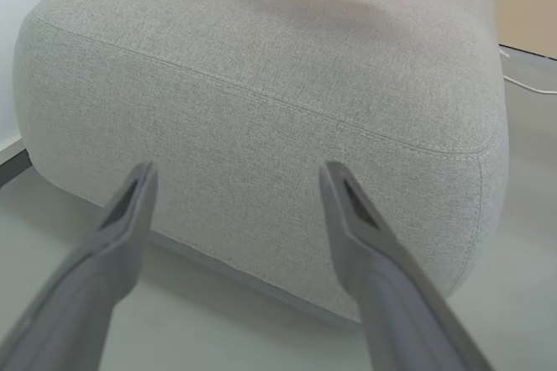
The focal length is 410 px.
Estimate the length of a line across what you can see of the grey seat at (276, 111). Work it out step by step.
True size ≈ 51.9 cm
Opposite edges: (13, 67), (508, 151)
Size in pixels = √((508 − 13)² + (151 − 67)²) = 502 px
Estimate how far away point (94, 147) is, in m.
0.445
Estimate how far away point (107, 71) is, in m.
0.408
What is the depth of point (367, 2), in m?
0.474
